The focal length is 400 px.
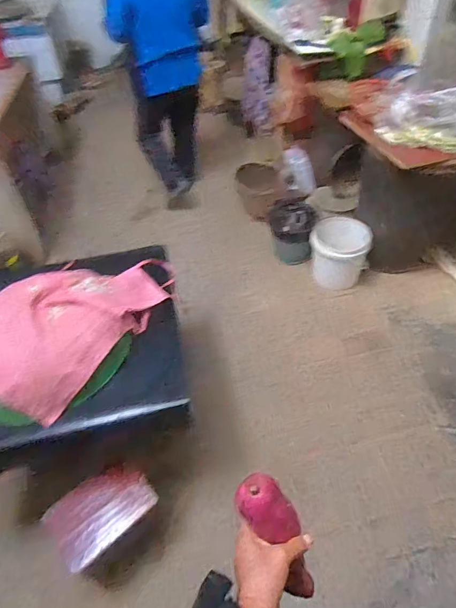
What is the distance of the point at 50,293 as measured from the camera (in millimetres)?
1186

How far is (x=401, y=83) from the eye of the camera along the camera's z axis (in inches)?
64.48

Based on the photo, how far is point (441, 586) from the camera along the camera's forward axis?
4.016 feet

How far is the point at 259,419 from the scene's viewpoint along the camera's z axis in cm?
159.2

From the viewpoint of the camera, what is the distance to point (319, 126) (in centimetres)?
205.7

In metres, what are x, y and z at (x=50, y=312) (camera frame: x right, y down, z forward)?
(-0.482, 0.020, 1.098)

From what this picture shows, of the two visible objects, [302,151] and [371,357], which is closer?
[371,357]

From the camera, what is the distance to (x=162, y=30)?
1.98 meters

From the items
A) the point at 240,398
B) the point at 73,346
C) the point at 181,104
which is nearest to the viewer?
the point at 73,346

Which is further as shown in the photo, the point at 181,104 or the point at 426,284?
the point at 181,104

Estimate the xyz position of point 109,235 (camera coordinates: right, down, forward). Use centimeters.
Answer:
(-71.6, -41.9, 239.8)

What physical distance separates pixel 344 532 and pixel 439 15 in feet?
7.58

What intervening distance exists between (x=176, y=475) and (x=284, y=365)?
0.61 metres

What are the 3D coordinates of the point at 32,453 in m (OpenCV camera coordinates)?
(-0.650, 0.493, 1.376)

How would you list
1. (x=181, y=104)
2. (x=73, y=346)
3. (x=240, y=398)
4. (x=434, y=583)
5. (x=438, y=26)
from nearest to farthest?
(x=73, y=346) → (x=434, y=583) → (x=240, y=398) → (x=438, y=26) → (x=181, y=104)

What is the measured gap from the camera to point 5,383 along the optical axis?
1.07 metres

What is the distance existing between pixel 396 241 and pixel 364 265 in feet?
0.90

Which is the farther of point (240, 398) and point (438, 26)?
point (438, 26)

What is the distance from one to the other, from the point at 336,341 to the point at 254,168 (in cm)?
121.6

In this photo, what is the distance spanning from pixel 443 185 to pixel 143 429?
172.4cm

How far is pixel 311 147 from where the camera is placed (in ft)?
7.00

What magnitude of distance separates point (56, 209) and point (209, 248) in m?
0.91

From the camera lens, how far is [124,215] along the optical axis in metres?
2.46
